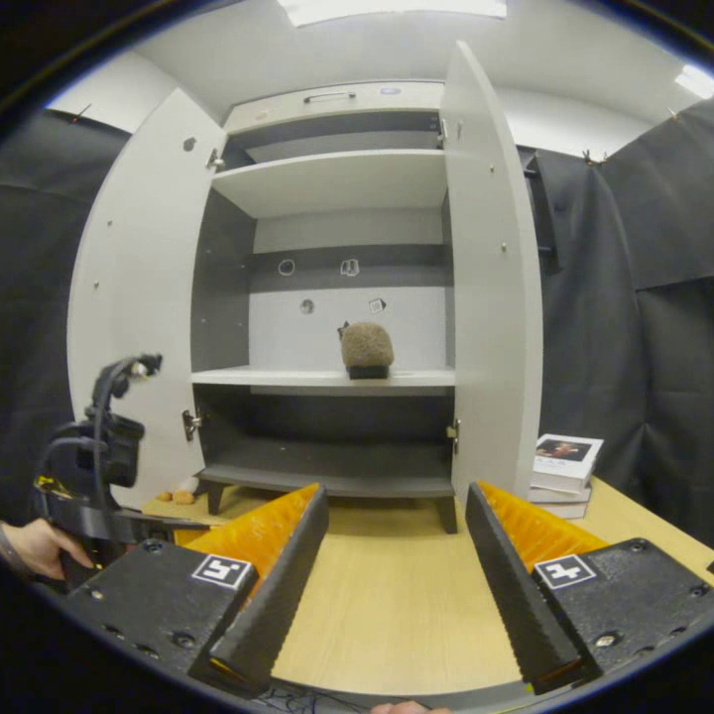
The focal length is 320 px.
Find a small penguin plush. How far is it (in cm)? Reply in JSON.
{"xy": [364, 335], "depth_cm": 41.8}
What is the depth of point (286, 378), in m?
0.47
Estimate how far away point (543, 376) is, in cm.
101.2
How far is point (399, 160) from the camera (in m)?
0.47
